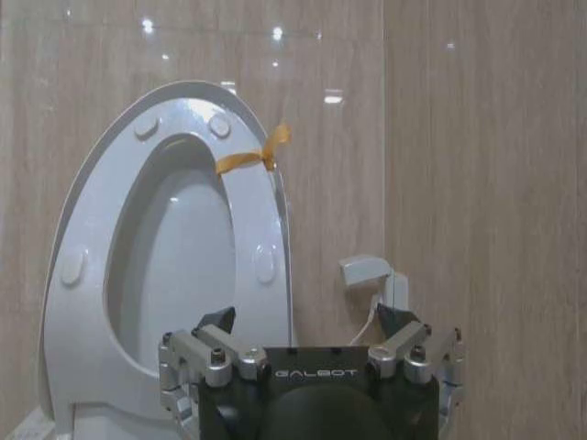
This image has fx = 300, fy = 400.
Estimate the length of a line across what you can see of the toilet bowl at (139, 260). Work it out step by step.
Physical span ≈ 37.1 cm
Edges: (50, 260), (288, 260)
Apparent span = 288 − 50 = 238 px
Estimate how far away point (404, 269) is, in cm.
77.2
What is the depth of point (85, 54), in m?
0.806
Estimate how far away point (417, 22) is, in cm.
71.7
